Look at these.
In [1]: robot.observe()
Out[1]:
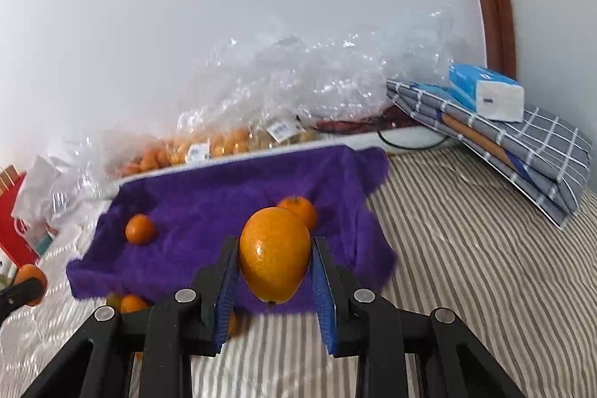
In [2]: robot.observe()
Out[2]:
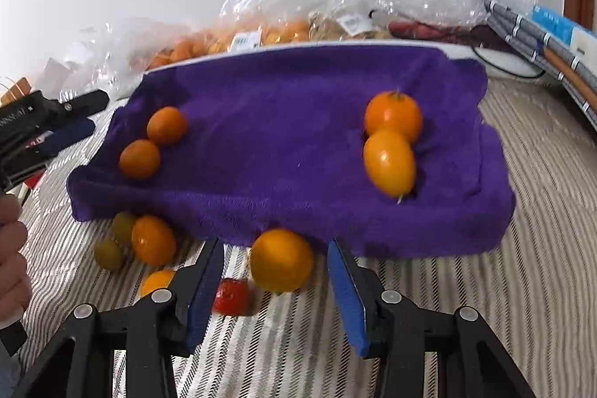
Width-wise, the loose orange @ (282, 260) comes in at 3.3 cm.
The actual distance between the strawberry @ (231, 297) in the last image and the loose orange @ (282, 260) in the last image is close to 3.3 cm.
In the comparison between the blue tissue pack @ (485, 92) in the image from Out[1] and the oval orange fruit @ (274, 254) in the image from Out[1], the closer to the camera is the oval orange fruit.
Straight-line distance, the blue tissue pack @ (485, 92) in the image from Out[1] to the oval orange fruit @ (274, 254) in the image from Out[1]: 37.1 cm.
